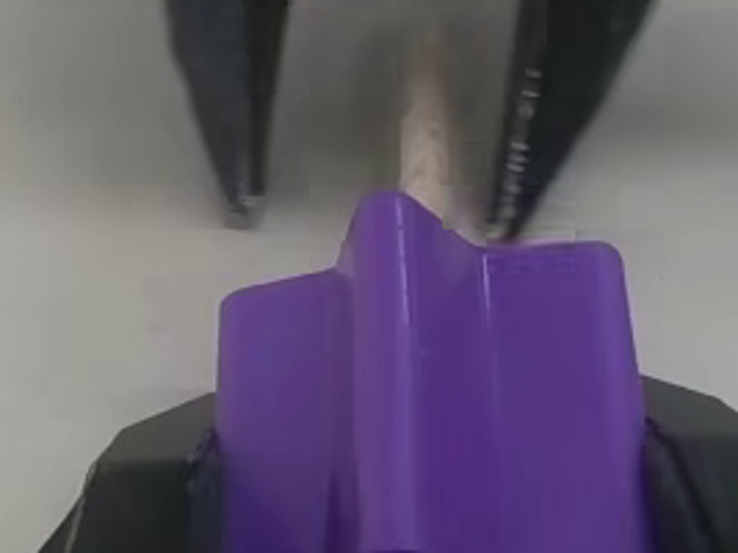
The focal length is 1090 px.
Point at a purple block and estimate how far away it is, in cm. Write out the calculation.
Position in the image: (429, 402)
Edge pixels: (220, 440), (643, 427)
Size in pixels = √((643 − 220)² + (440 − 427)²) = 423 px
Physical size ≈ 3.1 cm
Distance = focal length × physical size ÷ size in pixels = 1090 × 3.1 ÷ 423 = 8.0 cm
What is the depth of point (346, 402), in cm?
7.8
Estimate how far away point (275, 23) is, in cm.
11.0
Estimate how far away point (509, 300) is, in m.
0.083
